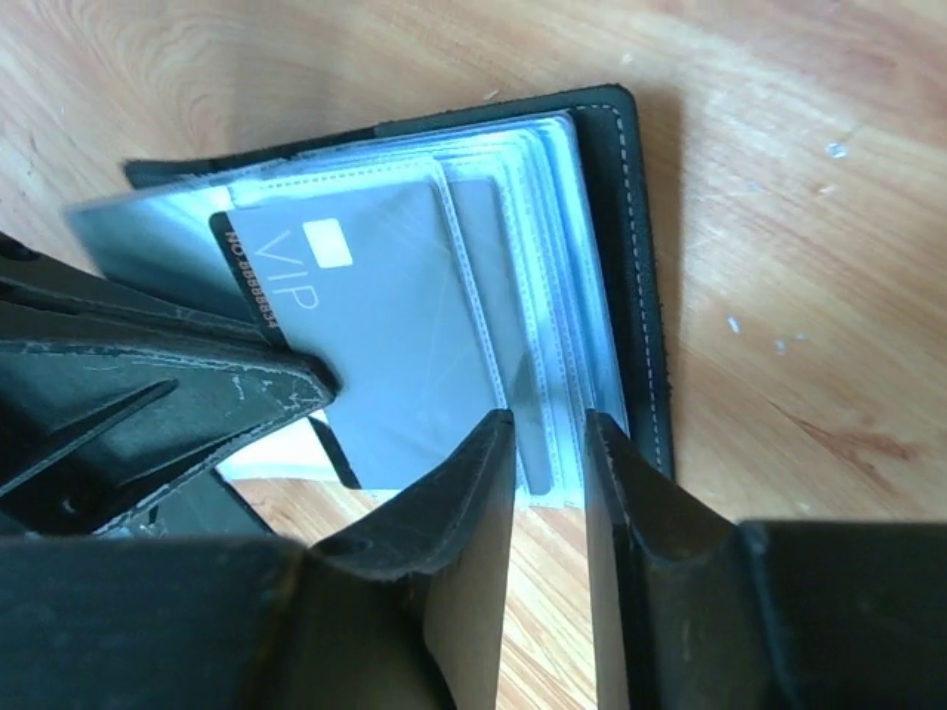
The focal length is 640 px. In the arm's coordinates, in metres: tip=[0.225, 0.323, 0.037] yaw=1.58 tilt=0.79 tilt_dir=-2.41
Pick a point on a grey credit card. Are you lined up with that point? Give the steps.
Grey credit card: at (348, 258)
Going straight down, the gripper lands at: (536, 420)
Gap right in the picture ≈ -0.033 m
Gap up in the picture ≈ 0.040 m
Picture right, in the arm's axes = (cos(yaw), sin(yaw)) = (cos(1.58), sin(1.58)) = (-0.009, 1.000)
Picture up, in the arm's axes = (-sin(yaw), cos(yaw)) = (-1.000, -0.009)
Move = gap right × picture right + gap up × picture up = -0.033 × (-0.009, 1.000) + 0.040 × (-1.000, -0.009) = (-0.040, -0.033) m
Goal = tip + move = (0.225, 0.323) + (-0.040, -0.033) = (0.185, 0.290) m
Length of the move = √((-0.040)² + (-0.033)²) = 0.052 m
Lined up (within 0.02 m)? 0.052 ≥ 0.02, so no
